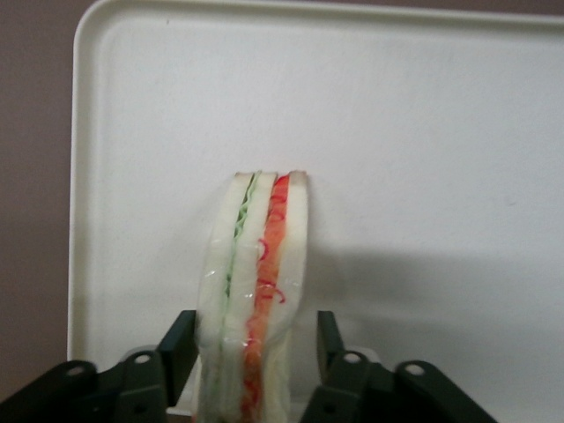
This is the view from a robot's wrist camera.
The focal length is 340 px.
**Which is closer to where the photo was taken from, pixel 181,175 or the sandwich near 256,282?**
the sandwich near 256,282

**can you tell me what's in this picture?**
a layered sandwich in clear wrap sits in a white tray between two black gripper fingers, with a brownish surface around the tray.

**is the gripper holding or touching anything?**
its two black fingers are on either side of a wrapped sandwich, but it's hard to tell if they're actually touching it.

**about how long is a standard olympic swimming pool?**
50 meters

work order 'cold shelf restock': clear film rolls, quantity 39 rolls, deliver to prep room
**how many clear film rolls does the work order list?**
39 rolls

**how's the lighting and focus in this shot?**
it's a bit dim and soft, with a faint shadow on the right, but the main things are still easy to make out.

